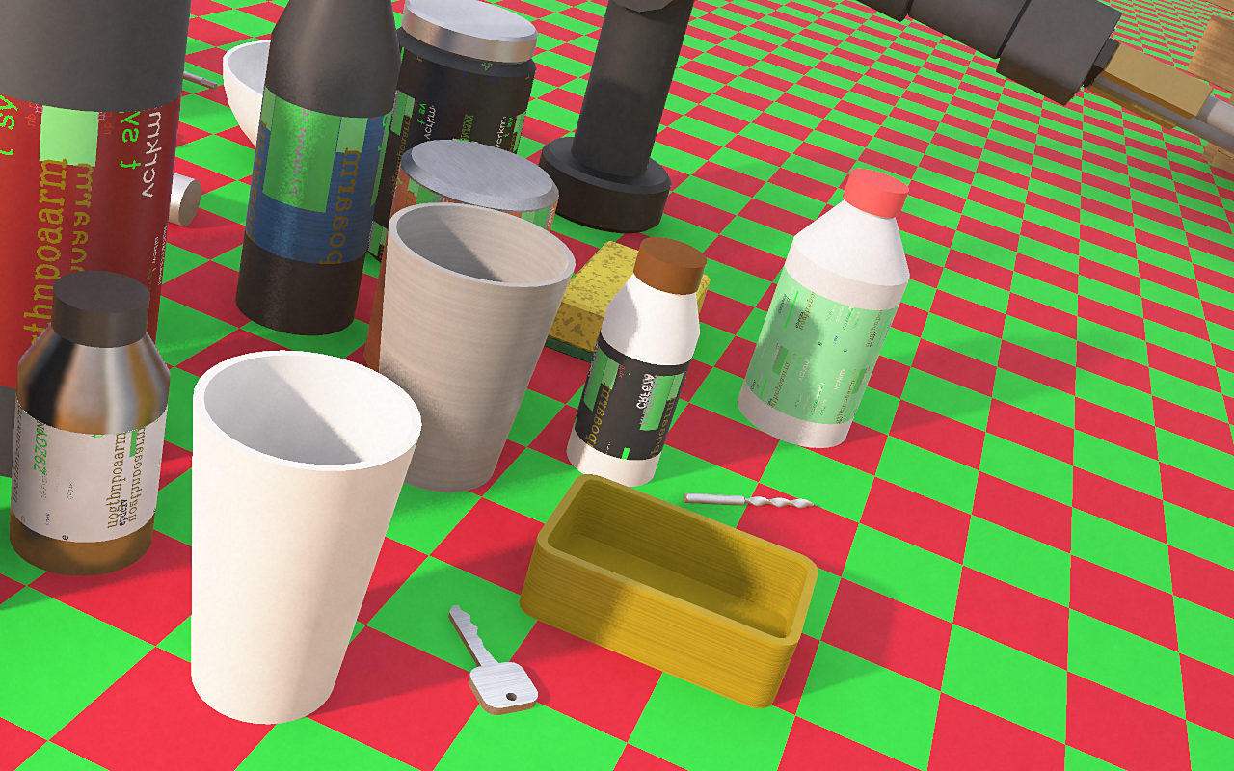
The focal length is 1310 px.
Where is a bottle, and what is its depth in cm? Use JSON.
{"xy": [829, 316], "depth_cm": 64.9}
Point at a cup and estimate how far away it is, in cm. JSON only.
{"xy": [467, 330], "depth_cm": 51.4}
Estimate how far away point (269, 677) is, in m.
0.41
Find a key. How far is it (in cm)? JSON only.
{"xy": [493, 676], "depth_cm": 46.5}
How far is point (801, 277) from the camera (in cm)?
65.2
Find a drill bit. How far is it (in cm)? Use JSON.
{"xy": [742, 500], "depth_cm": 61.3}
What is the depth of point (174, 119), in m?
0.47
